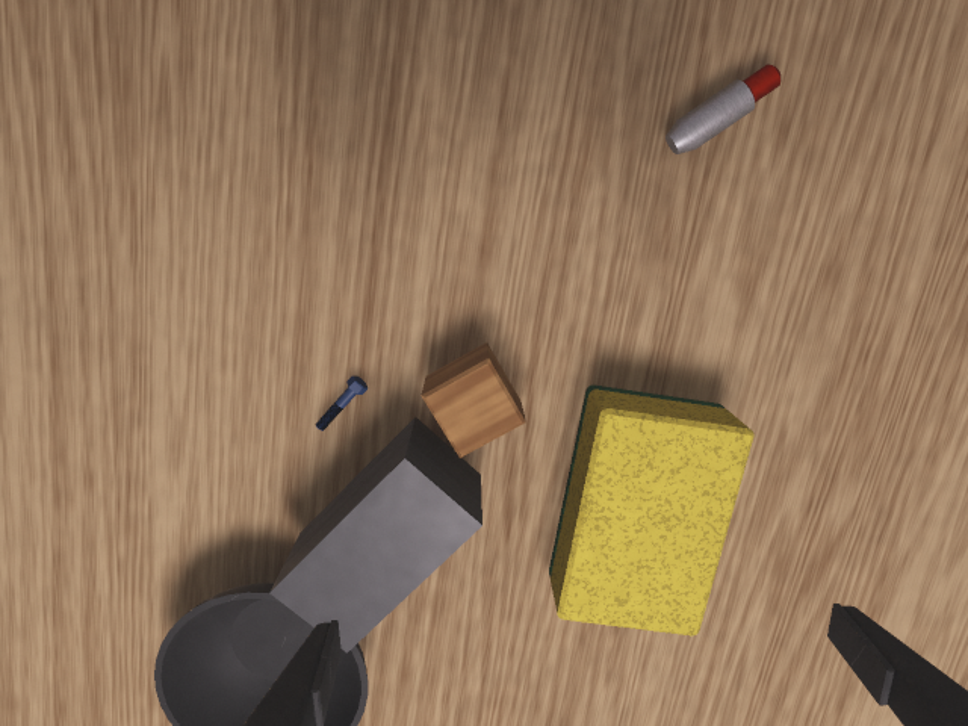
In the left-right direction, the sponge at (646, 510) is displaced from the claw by 1.9 in to the right.
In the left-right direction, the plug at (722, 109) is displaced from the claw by 2.9 in to the right.
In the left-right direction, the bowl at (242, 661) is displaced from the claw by 5.4 in to the left.
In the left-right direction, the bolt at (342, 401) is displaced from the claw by 3.1 in to the left.
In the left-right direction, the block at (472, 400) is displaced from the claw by 0.9 in to the left.
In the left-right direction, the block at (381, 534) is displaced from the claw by 2.3 in to the left.
